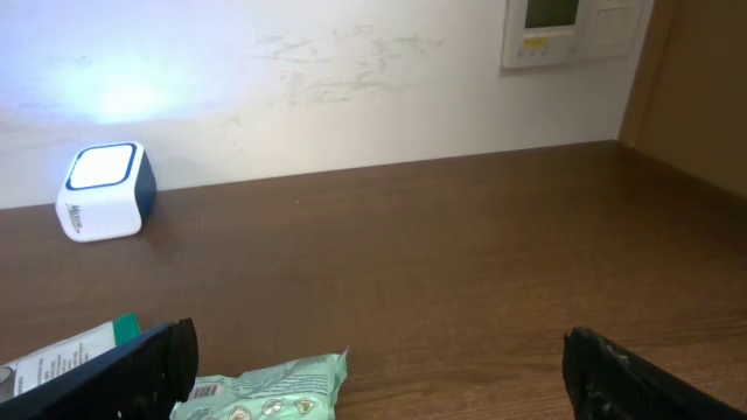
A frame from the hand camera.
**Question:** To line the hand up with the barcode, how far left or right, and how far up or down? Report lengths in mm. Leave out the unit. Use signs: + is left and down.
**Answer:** (109, 139)

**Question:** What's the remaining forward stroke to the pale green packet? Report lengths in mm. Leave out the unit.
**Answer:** 86

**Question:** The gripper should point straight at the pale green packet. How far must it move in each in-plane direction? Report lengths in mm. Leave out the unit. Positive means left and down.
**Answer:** (50, 120)

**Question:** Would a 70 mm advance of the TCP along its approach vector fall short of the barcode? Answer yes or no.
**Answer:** yes

